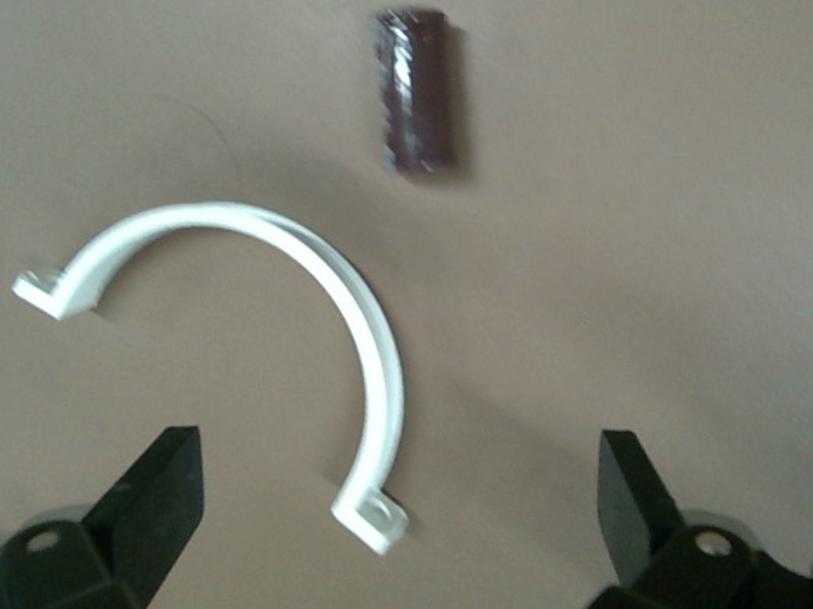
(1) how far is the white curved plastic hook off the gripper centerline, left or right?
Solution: left: 15.3 centimetres
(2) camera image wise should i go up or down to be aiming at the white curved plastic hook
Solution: up
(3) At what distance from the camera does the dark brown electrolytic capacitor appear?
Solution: ~25.5 centimetres
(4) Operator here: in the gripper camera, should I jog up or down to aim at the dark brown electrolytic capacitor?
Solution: up
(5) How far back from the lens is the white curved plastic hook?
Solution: ~29.2 centimetres
